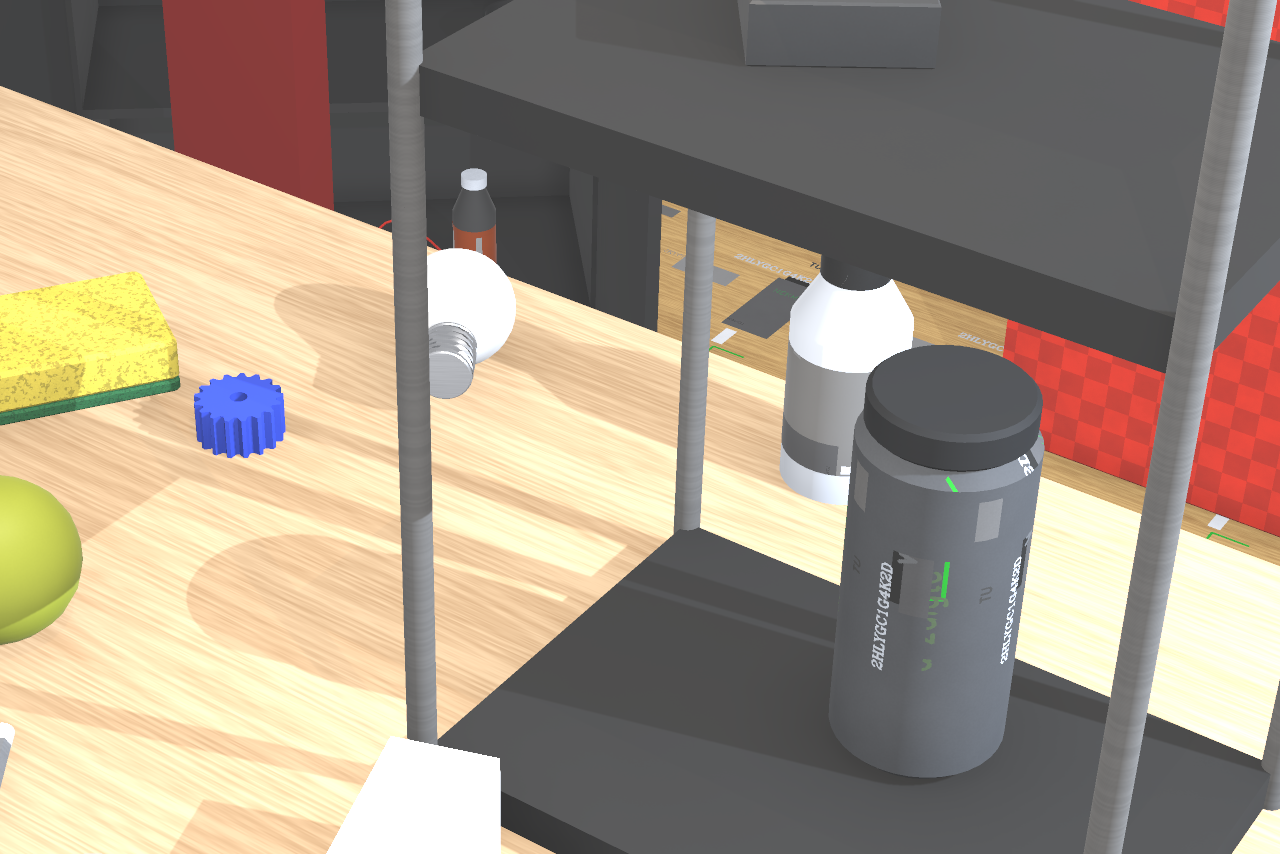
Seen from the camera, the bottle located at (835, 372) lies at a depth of 104.3 cm.
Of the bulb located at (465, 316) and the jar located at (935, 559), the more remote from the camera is the bulb.
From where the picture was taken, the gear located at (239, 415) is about 108.9 cm away.
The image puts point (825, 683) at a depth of 95.2 cm.
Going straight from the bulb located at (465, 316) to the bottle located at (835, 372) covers 18.0 cm.
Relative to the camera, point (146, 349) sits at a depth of 112.0 cm.
